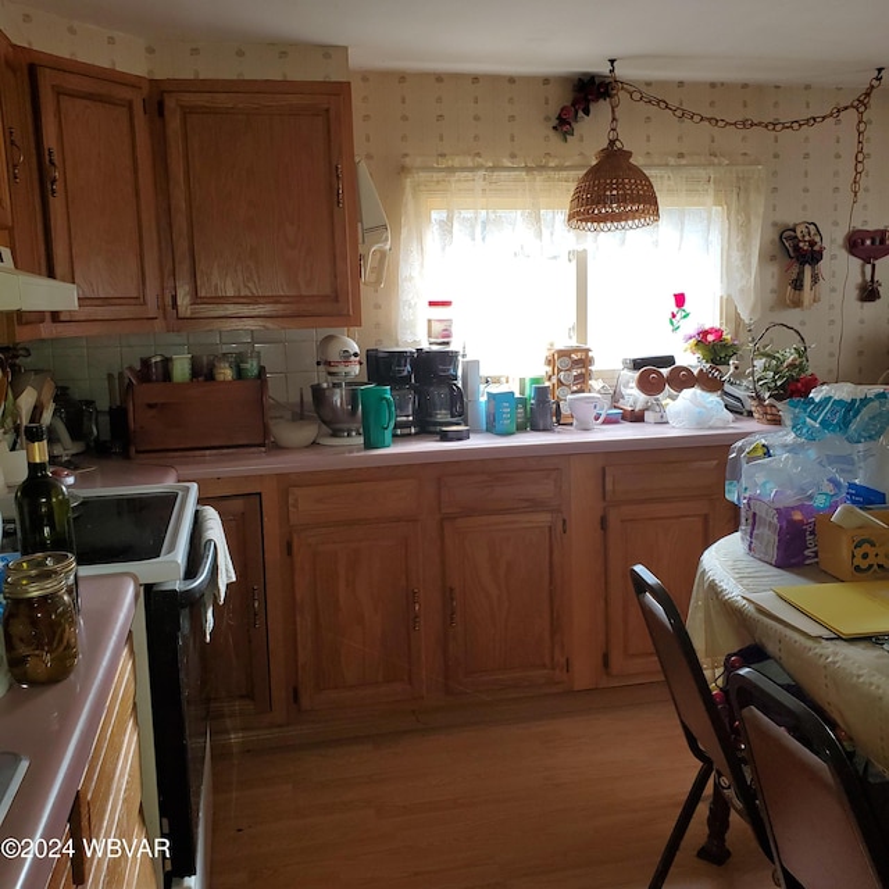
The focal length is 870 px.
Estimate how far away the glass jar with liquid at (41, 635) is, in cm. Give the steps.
Edges: (37, 570), (42, 686)
Physical size: about 14.7 cm
Size in pixels = sqrt((42 - 37)^2 + (686 - 570)^2) = 116 px
Depth = focal length * physical size / size in pixels = 870 * 14.7 / 116 = 110.2 cm
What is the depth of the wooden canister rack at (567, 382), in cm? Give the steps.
Edges: (567, 346), (567, 425)
Physical size: about 29.7 cm
Size in pixels = 425 - 346 = 79 px
Depth = focal length * physical size / size in pixels = 870 * 29.7 / 79 = 327.1 cm
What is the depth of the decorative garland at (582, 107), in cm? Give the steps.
Edges: (605, 77), (553, 130)
Physical size: about 27.8 cm
Size in pixels = sqrt((605 - 553)^2 + (130 - 77)^2) = 74 px
Depth = focal length * physical size / size in pixels = 870 * 27.8 / 74 = 326.8 cm
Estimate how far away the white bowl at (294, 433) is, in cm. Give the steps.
Edges: (270, 431), (318, 433)
Physical size: about 15.4 cm
Size in pixels = sqrt((318 - 270)^2 + (433 - 431)^2) = 48 px
Depth = focal length * physical size / size in pixels = 870 * 15.4 / 48 = 279.1 cm
